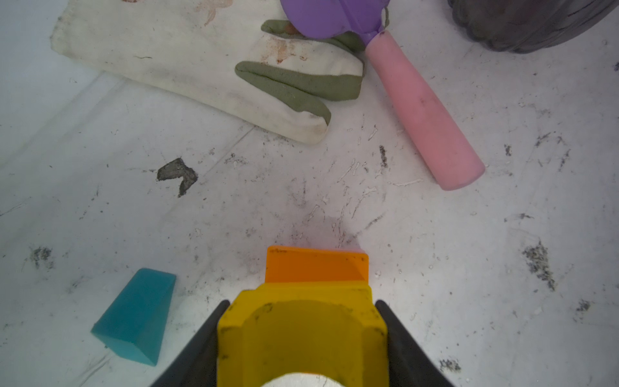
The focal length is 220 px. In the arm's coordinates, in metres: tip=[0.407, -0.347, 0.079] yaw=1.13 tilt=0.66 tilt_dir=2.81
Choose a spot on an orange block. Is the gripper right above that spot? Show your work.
Orange block: pixel (293, 263)
Where the gripper would land: (308, 286)
Offset right in the picture ≈ -0.007 m
Offset up in the picture ≈ 0.018 m
Picture right, in the arm's axes = (cos(yaw), sin(yaw)) = (cos(1.13), sin(1.13)) = (0.427, 0.904)
Picture up, in the arm's axes = (-sin(yaw), cos(yaw)) = (-0.904, 0.427)
Move = offset right * picture right + offset up * picture up = -0.007 * (0.427, 0.904) + 0.018 * (-0.904, 0.427) = (-0.019, 0.001) m
Target = tip + move = (0.407, -0.347) + (-0.019, 0.001) = (0.388, -0.346) m
Length of the move = sqrt((-0.019)^2 + 0.001^2) = 0.019 m
Lined up (within 0.02 m)? 0.019 < 0.02, so yes
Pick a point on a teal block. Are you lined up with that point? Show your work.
Teal block: pixel (130, 328)
Where the gripper would land: (308, 286)
Offset right in the picture ≈ -0.106 m
Offset up in the picture ≈ -0.019 m
Picture right, in the arm's axes = (cos(yaw), sin(yaw)) = (cos(1.13), sin(1.13)) = (0.427, 0.904)
Picture up, in the arm's axes = (-sin(yaw), cos(yaw)) = (-0.904, 0.427)
Move = offset right * picture right + offset up * picture up = -0.106 * (0.427, 0.904) + (-0.019) * (-0.904, 0.427) = (-0.028, -0.104) m
Target = tip + move = (0.407, -0.347) + (-0.028, -0.104) = (0.379, -0.451) m
Length of the move = sqrt((-0.028)^2 + (-0.104)^2) = 0.108 m
Lined up (within 0.02 m)? 0.108 >= 0.02, so no
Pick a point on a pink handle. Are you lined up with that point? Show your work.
Pink handle: pixel (454, 163)
Where the gripper would land: (308, 286)
Offset right in the picture ≈ 0.088 m
Offset up in the picture ≈ 0.070 m
Picture right, in the arm's axes = (cos(yaw), sin(yaw)) = (cos(1.13), sin(1.13)) = (0.427, 0.904)
Picture up, in the arm's axes = (-sin(yaw), cos(yaw)) = (-0.904, 0.427)
Move = offset right * picture right + offset up * picture up = 0.088 * (0.427, 0.904) + 0.070 * (-0.904, 0.427) = (-0.026, 0.109) m
Target = tip + move = (0.407, -0.347) + (-0.026, 0.109) = (0.381, -0.238) m
Length of the move = sqrt((-0.026)^2 + 0.109^2) = 0.112 m
Lined up (within 0.02 m)? 0.112 >= 0.02, so no
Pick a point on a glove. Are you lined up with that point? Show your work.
Glove: pixel (224, 53)
Where the gripper would land: (308, 286)
Offset right in the picture ≈ -0.063 m
Offset up in the picture ≈ 0.162 m
Picture right, in the arm's axes = (cos(yaw), sin(yaw)) = (cos(1.13), sin(1.13)) = (0.427, 0.904)
Picture up, in the arm's axes = (-sin(yaw), cos(yaw)) = (-0.904, 0.427)
Move = offset right * picture right + offset up * picture up = -0.063 * (0.427, 0.904) + 0.162 * (-0.904, 0.427) = (-0.173, 0.012) m
Target = tip + move = (0.407, -0.347) + (-0.173, 0.012) = (0.234, -0.335) m
Length of the move = sqrt((-0.173)^2 + 0.012^2) = 0.173 m
Lined up (within 0.02 m)? 0.173 >= 0.02, so no
